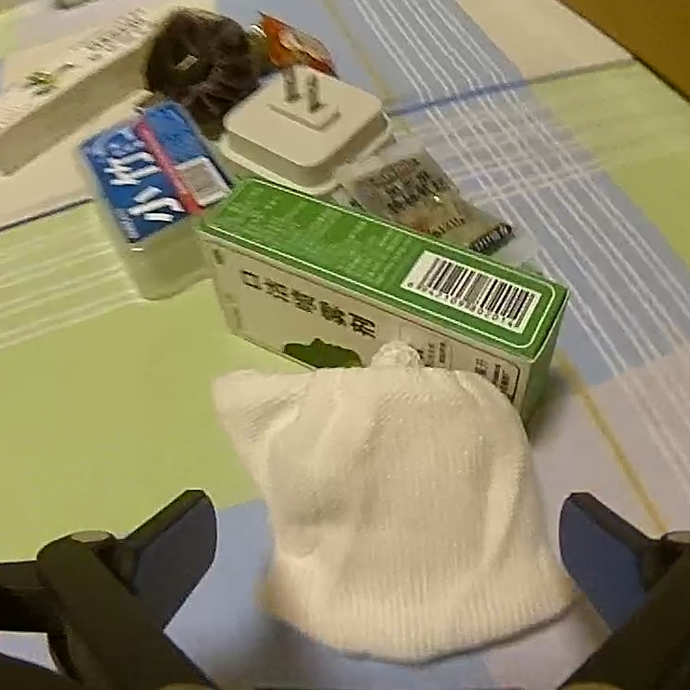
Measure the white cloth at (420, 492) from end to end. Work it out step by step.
Real span ≈ 7.5 cm
Opposite edges: (270, 534), (533, 461)
Apparent span = √((533 − 270)² + (534 − 461)²) = 273 px
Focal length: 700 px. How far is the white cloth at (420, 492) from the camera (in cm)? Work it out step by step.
Distance from the camera = focal length × real span ÷ apparent span = 700 × 7.5 ÷ 273 = 19.2 cm
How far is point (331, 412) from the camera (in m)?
0.174
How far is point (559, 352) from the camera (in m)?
0.253
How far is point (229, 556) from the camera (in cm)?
20.9
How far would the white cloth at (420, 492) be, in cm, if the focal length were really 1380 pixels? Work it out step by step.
Distance from the camera = focal length × real span ÷ apparent span = 1380 × 7.5 ÷ 273 = 37.9 cm
